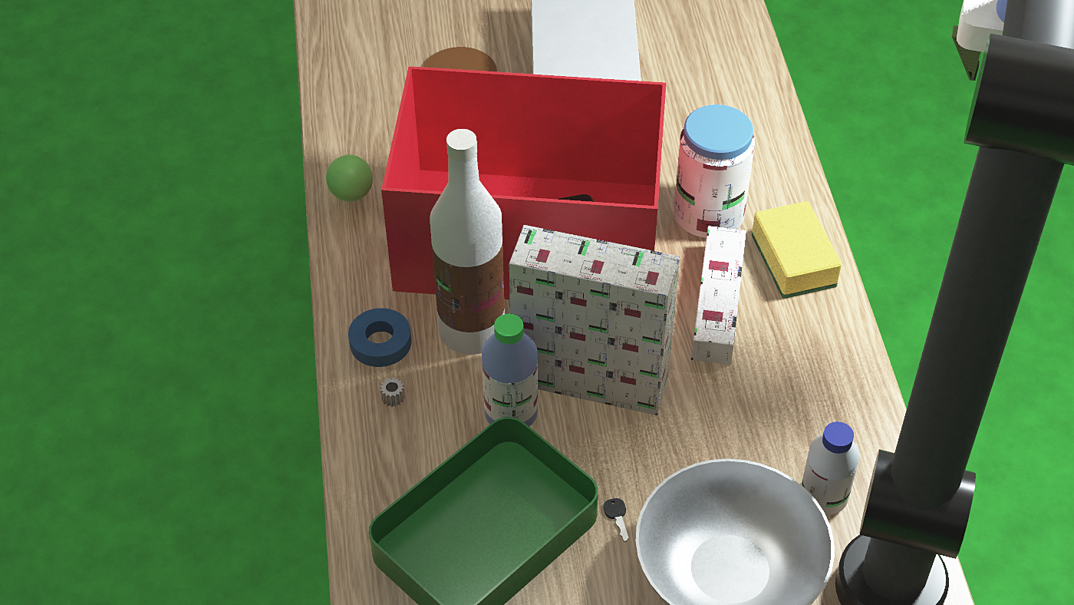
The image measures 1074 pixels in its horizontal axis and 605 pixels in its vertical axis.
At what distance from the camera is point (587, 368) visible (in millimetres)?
1742

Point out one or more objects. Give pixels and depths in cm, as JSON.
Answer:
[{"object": "box", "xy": [719, 295], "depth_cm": 183.4}, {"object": "ball", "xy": [349, 178], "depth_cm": 193.8}]

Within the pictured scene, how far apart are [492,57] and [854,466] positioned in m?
0.803

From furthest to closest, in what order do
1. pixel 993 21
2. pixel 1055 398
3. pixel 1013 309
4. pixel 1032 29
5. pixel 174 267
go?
1. pixel 174 267
2. pixel 1055 398
3. pixel 993 21
4. pixel 1013 309
5. pixel 1032 29

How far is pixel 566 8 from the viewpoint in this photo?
6.937 ft

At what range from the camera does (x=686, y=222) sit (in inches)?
75.91

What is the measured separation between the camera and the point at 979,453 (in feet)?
8.825

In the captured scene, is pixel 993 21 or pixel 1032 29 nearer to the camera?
pixel 1032 29

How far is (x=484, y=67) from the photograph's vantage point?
2.129 metres

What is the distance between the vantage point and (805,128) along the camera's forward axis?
6.756 feet

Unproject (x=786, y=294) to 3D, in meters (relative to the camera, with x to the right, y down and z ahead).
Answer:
(0.289, -0.009, 1.875)

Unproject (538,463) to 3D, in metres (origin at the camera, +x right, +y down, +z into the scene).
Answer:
(0.002, 0.172, 1.729)

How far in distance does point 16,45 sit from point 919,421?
8.143 ft

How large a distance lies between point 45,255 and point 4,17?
2.306 feet

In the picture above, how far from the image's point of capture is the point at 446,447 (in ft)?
5.731

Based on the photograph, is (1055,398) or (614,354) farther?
(1055,398)

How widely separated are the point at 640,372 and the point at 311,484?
1.073 m

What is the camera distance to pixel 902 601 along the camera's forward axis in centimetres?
158.5
